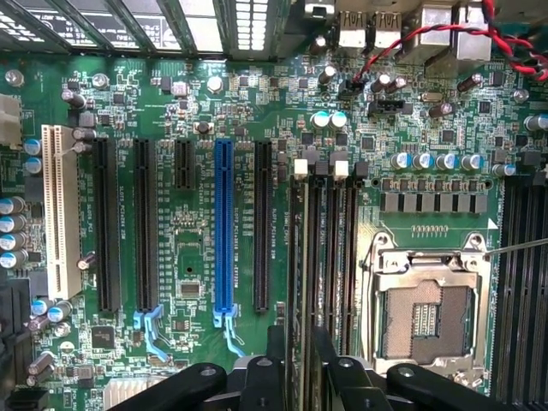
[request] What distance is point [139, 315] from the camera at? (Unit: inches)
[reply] Around 6.8in
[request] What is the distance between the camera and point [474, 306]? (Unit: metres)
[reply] Around 0.198m
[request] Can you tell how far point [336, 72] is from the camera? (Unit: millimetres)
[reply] Around 183mm
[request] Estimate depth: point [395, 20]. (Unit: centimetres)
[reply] Around 16.6cm
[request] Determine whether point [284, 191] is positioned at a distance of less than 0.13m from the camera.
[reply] No
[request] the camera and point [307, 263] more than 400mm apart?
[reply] No
